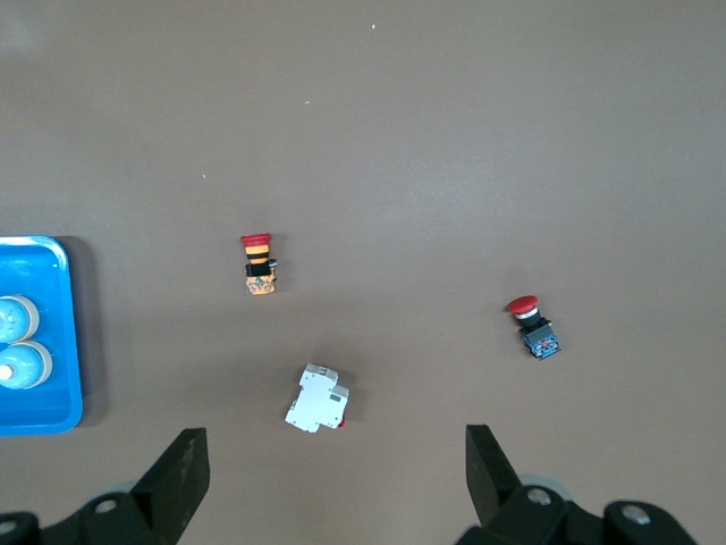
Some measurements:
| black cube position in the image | black cube not visible |
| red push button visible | yep |
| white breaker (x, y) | <317, 401> |
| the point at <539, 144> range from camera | 57 cm |
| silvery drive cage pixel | no silvery drive cage in this image |
